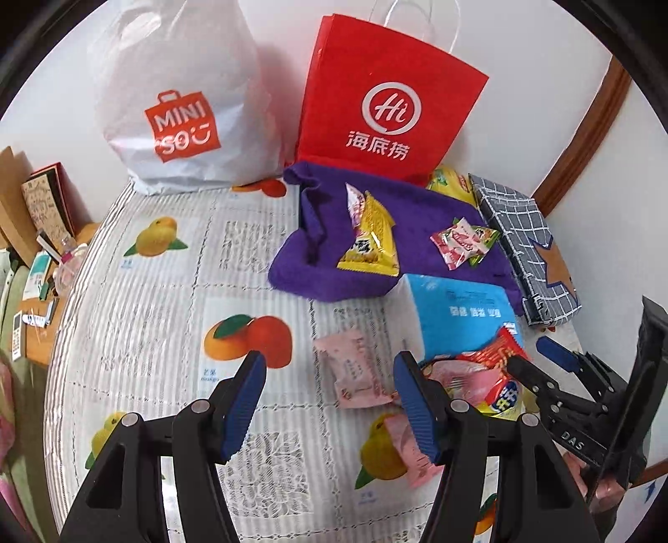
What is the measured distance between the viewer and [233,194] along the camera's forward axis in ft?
1.069

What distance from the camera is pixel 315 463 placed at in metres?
0.176

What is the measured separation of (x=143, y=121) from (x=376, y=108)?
0.308 meters

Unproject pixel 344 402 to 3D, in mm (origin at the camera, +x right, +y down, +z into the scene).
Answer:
(12, 92, 198)

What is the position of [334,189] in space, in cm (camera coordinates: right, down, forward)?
(0.7, -15.4, 37.1)

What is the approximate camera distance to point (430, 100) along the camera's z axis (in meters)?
0.263

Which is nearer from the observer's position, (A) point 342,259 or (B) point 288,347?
(B) point 288,347

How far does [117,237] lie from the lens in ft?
0.796

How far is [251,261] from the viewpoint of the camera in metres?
0.274

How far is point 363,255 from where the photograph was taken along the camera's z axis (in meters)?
0.272

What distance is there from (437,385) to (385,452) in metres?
0.153

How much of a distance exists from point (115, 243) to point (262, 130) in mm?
241

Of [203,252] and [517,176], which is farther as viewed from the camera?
[517,176]

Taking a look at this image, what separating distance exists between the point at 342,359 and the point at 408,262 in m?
0.174

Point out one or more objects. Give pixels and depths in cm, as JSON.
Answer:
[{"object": "white plastic shopping bag", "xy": [175, 104], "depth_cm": 19.5}]

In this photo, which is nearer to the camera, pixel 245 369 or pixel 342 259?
pixel 245 369

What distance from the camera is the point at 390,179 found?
0.381 metres

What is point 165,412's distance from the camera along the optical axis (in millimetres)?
168
